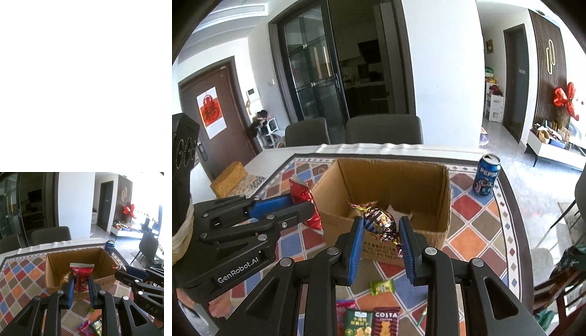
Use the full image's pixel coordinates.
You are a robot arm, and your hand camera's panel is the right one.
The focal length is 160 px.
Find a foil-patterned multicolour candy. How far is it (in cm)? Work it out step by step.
Location: (380, 223)
Opposite edges: (371, 234), (388, 212)
Size in the image = √((388 - 371)² + (234 - 212)²) = 28 px
True size ≈ 2.0 cm
Depth = focal length × true size / size in the image = 160 × 2.0 / 28 = 11.4 cm
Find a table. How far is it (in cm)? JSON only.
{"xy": [477, 232], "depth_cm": 29.8}
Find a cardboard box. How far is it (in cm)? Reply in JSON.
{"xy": [394, 186], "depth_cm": 33.2}
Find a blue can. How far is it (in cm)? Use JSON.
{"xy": [486, 178], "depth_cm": 33.5}
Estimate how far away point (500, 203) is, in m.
0.342
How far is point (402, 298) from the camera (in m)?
0.224
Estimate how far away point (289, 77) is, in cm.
137.9
